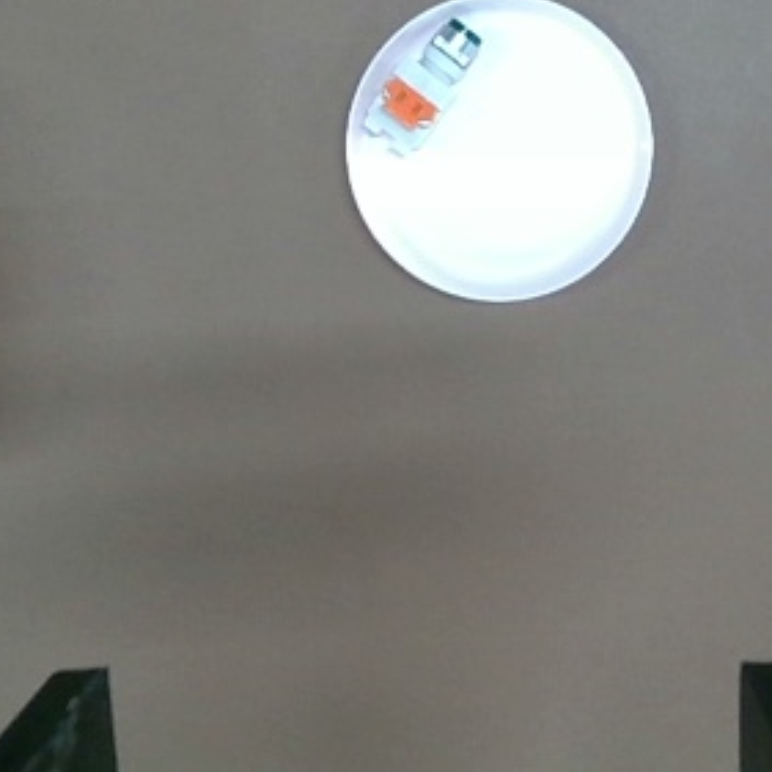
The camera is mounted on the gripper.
Question: The white plate: how wide?
Answer: 18.6cm

Question: How far is the white plate from where the picture was taken?
Answer: 65.7cm

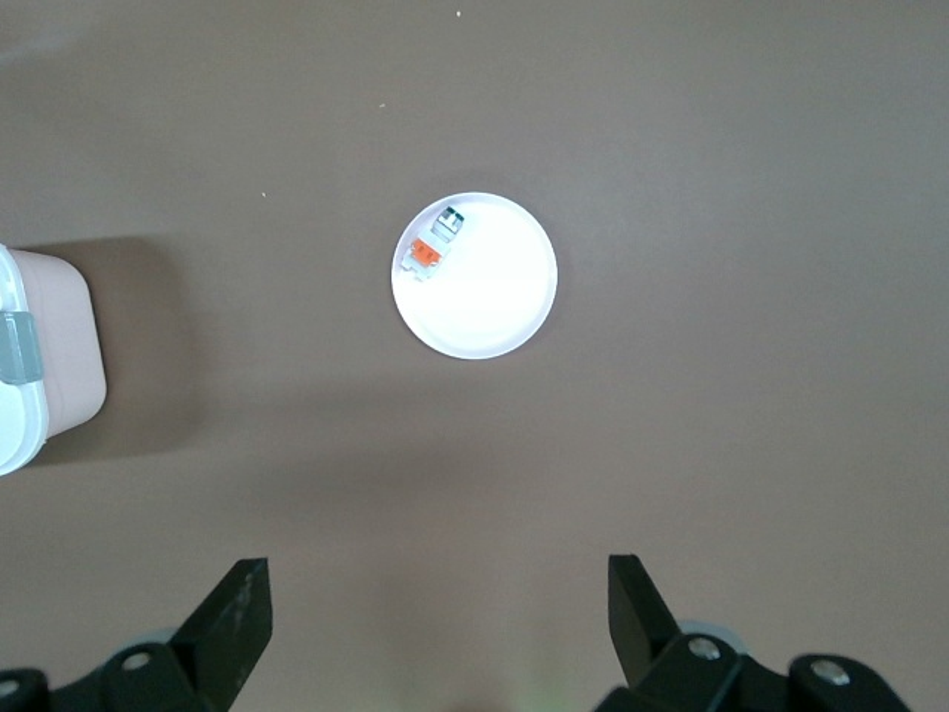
Question: How far is the white plate from where the picture was taken?
Answer: 65.7cm

